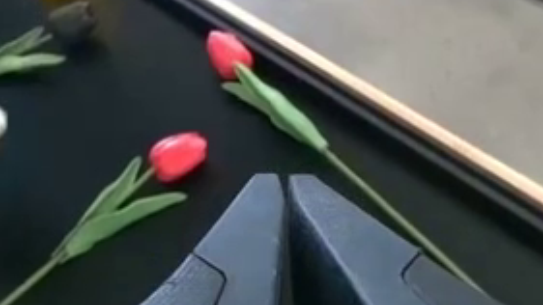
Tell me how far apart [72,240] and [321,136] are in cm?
21.5

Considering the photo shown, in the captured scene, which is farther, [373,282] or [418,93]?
[418,93]

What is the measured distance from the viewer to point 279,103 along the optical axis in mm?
517

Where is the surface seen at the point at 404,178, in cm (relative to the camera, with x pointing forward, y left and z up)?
(50.1, -10.3, -1.9)

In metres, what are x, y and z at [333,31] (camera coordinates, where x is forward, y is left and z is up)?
(1.690, -0.164, 0.328)

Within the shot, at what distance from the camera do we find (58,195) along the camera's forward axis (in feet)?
1.699

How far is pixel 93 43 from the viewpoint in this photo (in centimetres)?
60.9

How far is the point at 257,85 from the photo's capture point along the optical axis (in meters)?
0.524

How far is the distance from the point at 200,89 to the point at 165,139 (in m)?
0.060

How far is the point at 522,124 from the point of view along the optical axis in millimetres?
1486

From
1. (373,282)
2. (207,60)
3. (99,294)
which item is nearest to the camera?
(373,282)

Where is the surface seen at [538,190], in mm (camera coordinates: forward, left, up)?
(479, -196, -27)

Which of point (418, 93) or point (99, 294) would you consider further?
point (418, 93)

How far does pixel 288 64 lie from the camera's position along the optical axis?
1.810 feet

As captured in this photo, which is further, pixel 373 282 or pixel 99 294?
pixel 99 294

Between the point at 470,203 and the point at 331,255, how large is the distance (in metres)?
0.430

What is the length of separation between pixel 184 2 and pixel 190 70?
0.258 ft

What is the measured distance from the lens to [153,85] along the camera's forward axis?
572 millimetres

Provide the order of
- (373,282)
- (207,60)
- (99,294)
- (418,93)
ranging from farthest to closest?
(418,93) → (207,60) → (99,294) → (373,282)

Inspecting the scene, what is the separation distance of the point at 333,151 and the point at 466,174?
4.09 inches

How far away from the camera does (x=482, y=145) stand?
1.463 meters

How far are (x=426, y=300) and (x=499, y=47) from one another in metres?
1.666

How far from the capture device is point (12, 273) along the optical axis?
1.587 ft
